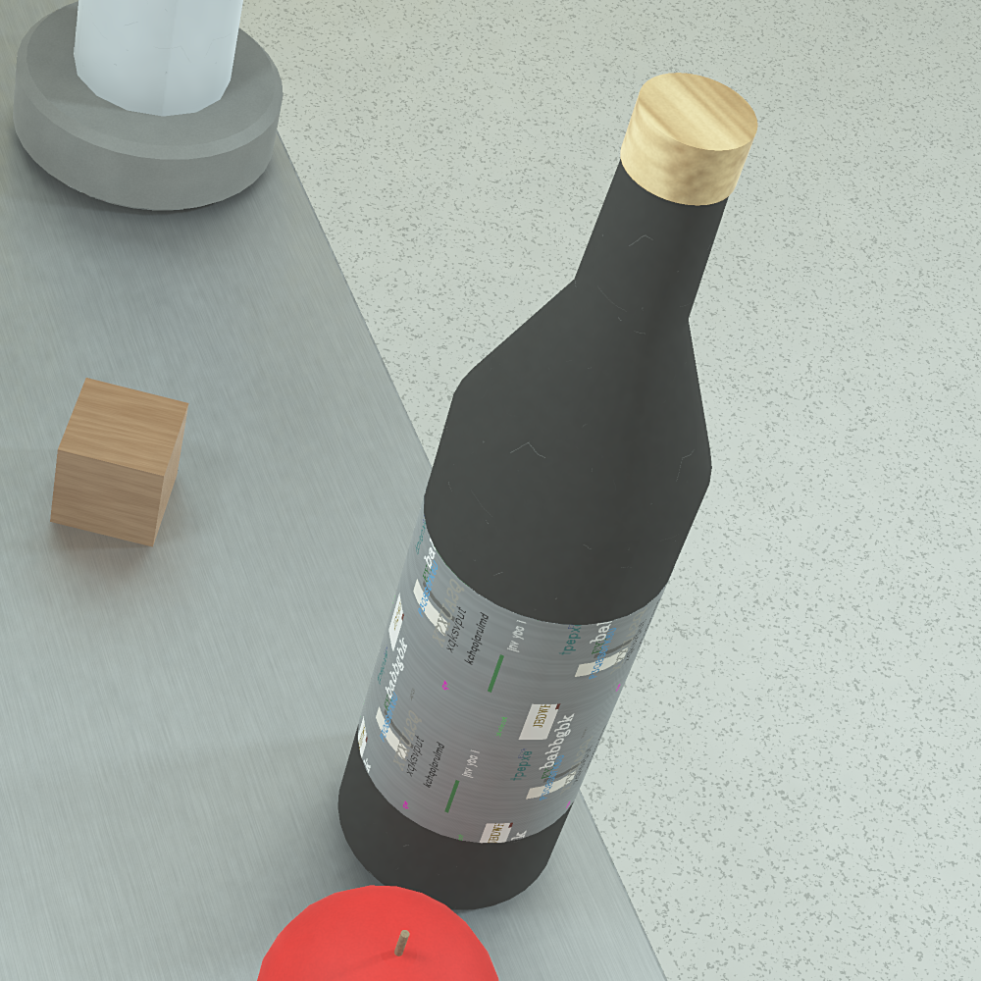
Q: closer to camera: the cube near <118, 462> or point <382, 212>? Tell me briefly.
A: The cube near <118, 462> is the nearer one.
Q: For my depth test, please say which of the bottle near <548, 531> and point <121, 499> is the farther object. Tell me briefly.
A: Farther: point <121, 499>
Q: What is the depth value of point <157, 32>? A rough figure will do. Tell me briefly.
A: Approximately 87 cm.
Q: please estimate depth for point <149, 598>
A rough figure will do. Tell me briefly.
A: 77 cm, roughly.
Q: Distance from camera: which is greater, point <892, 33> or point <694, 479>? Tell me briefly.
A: Point <892, 33>, I'd say.
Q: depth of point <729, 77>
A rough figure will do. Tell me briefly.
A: It's roughly 225 cm from the lens.
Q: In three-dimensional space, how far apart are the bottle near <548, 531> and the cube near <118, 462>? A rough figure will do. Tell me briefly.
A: roughly 24 cm
